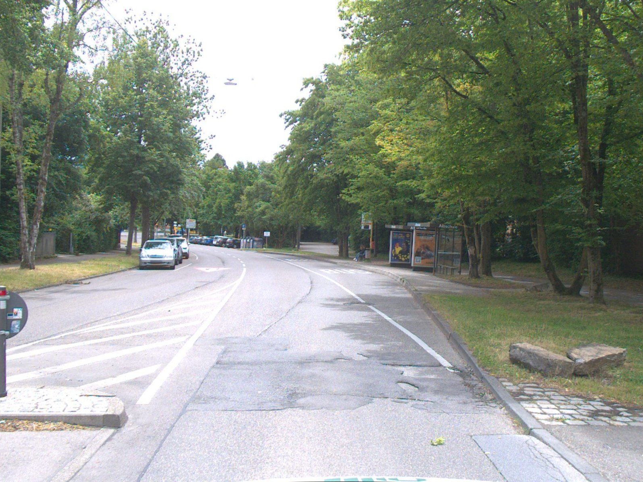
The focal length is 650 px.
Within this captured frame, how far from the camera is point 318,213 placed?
197 ft

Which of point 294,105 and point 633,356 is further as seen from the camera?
point 294,105

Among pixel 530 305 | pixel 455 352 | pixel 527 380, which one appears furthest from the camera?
pixel 530 305

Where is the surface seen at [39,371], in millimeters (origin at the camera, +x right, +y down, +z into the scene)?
(-3202, 1417, 7480)

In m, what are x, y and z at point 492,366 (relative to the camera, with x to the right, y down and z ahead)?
(2.01, 1.41, 7.60)

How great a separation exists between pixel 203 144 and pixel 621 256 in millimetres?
30773

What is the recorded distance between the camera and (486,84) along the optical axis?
12.2 metres

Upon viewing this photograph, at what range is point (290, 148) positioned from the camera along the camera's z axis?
177 ft

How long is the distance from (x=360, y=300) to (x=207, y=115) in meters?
33.2

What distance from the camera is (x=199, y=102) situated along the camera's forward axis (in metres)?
46.9

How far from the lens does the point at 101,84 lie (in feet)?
76.9

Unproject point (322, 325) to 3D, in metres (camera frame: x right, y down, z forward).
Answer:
(0.03, 1.48, 11.88)

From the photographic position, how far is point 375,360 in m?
8.32

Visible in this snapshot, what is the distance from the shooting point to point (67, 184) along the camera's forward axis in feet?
111

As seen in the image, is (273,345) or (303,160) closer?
(273,345)

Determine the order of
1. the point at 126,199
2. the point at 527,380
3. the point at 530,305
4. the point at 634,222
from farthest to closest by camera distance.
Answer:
the point at 126,199 > the point at 634,222 > the point at 530,305 > the point at 527,380

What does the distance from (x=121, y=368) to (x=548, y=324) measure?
738cm

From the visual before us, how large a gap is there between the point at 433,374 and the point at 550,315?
7078 millimetres

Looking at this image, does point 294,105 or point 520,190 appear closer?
point 520,190

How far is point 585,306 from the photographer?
628 inches

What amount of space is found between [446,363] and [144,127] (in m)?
33.0

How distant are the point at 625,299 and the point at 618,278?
8490 mm

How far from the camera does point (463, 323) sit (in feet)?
37.0
